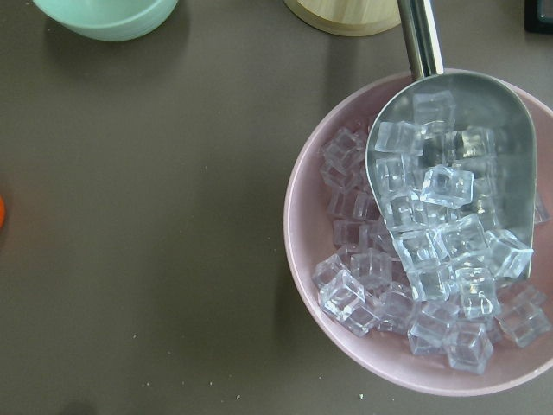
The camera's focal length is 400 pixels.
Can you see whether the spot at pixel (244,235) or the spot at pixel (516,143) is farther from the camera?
the spot at pixel (244,235)
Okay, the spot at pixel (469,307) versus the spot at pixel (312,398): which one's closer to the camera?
the spot at pixel (469,307)
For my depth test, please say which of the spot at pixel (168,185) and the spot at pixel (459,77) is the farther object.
the spot at pixel (168,185)
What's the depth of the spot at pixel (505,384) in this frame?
approximately 23.0 centimeters
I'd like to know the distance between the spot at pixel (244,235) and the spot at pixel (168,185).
approximately 8.1 centimeters
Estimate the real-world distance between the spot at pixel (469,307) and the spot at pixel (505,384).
approximately 4.6 centimeters
